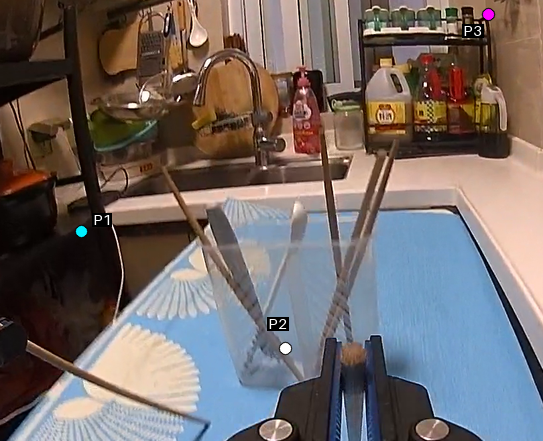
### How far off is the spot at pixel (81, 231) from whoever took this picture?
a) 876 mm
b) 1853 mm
a) 876 mm

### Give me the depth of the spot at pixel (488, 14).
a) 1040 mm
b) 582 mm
a) 1040 mm

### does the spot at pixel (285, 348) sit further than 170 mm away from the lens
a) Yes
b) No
a) Yes

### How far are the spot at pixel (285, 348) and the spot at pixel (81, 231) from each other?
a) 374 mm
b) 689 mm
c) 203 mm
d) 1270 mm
b) 689 mm

